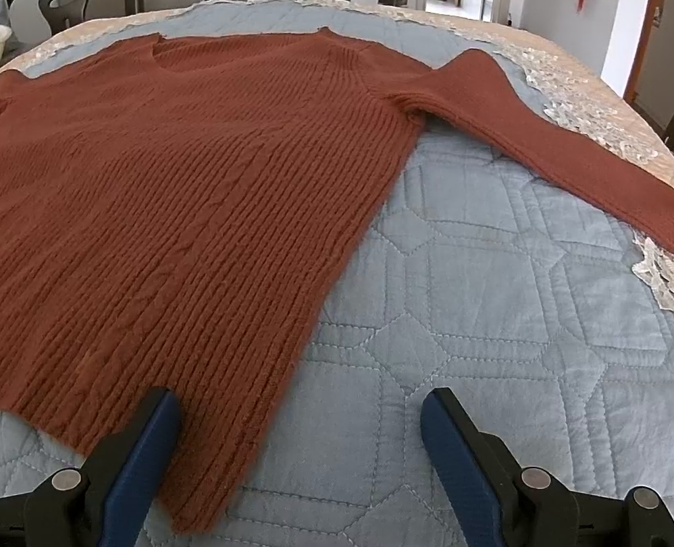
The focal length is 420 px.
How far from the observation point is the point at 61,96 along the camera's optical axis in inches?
10.76

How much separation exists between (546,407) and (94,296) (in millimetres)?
160

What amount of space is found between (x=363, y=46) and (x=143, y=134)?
213 mm

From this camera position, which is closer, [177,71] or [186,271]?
[186,271]

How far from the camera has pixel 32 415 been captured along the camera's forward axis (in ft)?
0.330

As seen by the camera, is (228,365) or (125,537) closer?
(125,537)

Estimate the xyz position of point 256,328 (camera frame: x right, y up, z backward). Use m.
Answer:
(-0.025, -0.017, -0.128)

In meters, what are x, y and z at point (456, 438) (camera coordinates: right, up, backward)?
(0.029, -0.038, -0.090)

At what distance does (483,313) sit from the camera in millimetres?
144

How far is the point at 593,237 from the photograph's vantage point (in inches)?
7.06

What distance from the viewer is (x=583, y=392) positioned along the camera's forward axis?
0.398 feet

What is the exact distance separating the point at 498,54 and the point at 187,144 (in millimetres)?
360

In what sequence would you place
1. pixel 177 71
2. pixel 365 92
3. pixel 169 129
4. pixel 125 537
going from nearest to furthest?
1. pixel 125 537
2. pixel 169 129
3. pixel 365 92
4. pixel 177 71

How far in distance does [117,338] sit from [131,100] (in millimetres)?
214

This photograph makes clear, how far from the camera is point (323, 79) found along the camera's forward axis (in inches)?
10.50

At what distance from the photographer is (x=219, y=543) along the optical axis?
3.44 inches

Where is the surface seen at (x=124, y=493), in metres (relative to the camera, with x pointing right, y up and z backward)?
(-0.041, -0.043, -0.066)

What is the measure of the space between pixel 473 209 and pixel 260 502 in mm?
151

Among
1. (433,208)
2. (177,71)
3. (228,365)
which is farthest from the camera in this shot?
(177,71)

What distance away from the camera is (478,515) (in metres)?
0.072

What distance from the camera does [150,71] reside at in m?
0.296

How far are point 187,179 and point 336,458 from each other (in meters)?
0.133

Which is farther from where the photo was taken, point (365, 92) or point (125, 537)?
point (365, 92)
